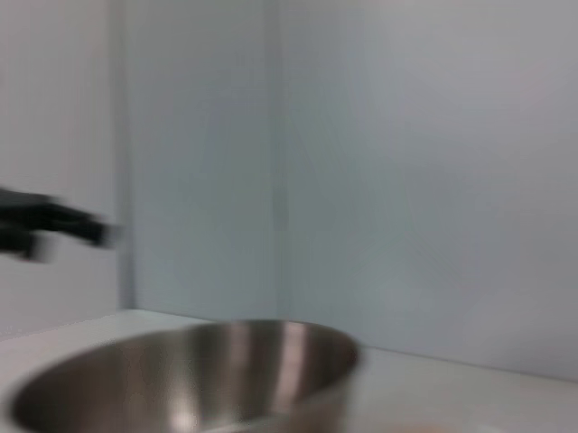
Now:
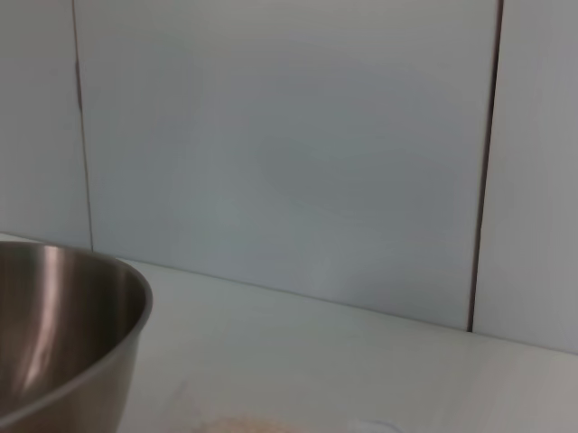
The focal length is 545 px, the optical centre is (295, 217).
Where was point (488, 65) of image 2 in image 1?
out of view
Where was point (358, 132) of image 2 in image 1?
[519, 224]
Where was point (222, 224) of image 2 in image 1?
[408, 307]
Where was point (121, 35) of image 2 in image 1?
[320, 168]
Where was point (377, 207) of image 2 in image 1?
[544, 285]
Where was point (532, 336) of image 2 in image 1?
out of view
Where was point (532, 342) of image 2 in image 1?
out of view
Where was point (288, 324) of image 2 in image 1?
[475, 388]
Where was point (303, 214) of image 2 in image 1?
[478, 295]
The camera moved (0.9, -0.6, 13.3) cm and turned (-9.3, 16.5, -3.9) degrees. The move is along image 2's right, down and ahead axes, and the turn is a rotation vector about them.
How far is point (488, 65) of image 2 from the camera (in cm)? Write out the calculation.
Match in image 1: out of view, so can't triangulate
Depth ≈ 37.7 cm
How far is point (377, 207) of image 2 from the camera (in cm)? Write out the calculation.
Match in image 1: (544, 285)
Lens distortion: small
Without the rotation = (544, 285) rotated by (9.3, -16.5, 3.9) degrees = (369, 204)
Shift in x = 369 - 377 = -8 px, too small to triangulate
Depth ≈ 43.9 cm
